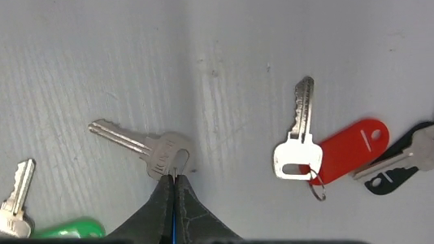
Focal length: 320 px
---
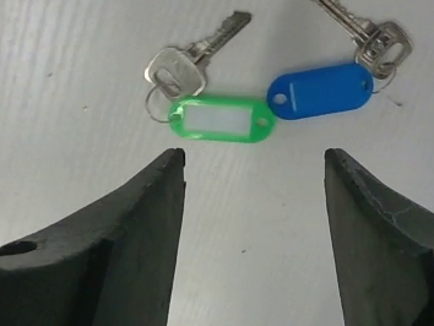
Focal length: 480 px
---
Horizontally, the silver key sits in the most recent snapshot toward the right.
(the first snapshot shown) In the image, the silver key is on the right.
